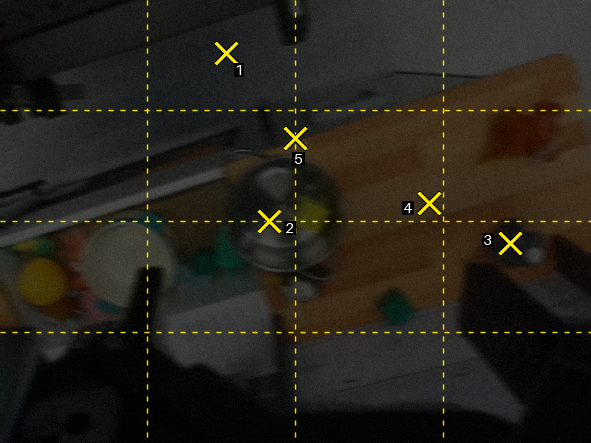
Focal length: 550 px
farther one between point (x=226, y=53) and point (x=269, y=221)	point (x=226, y=53)
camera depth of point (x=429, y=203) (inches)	27.0
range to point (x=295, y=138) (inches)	26.8
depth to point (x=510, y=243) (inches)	26.8
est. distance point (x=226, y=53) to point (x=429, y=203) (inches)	27.4
